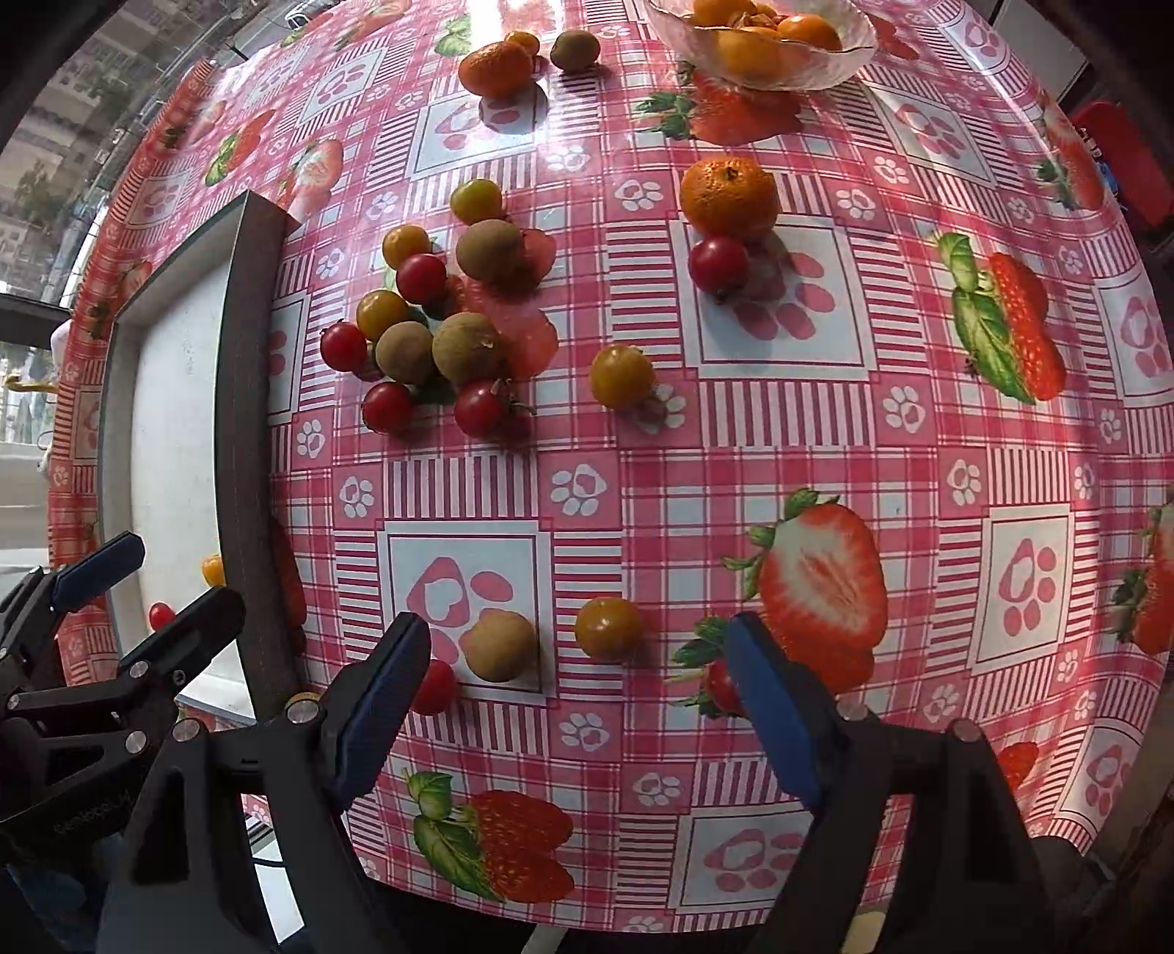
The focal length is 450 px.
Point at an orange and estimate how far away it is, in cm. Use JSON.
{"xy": [727, 197], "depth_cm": 12.0}
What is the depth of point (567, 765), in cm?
16.0
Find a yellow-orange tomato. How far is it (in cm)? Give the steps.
Location: (621, 372)
Endpoints: (589, 377), (654, 377)
Apparent span = 654 - 589 = 65 px
Actual span ≈ 2.1 cm
Depth = focal length · actual span / apparent span = 450 · 2.1 / 65 = 14.5 cm
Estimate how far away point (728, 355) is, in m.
0.147
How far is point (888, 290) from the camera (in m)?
0.133
